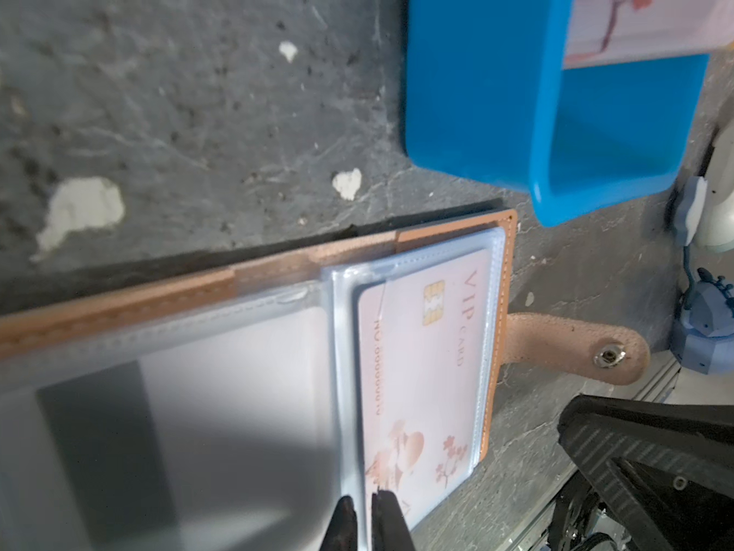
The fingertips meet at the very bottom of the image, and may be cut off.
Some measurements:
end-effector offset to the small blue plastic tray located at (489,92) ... right 22 millimetres / up 91 millimetres / forward 12 millimetres
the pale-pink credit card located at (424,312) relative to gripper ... right 17 millimetres / up 41 millimetres / forward 32 millimetres
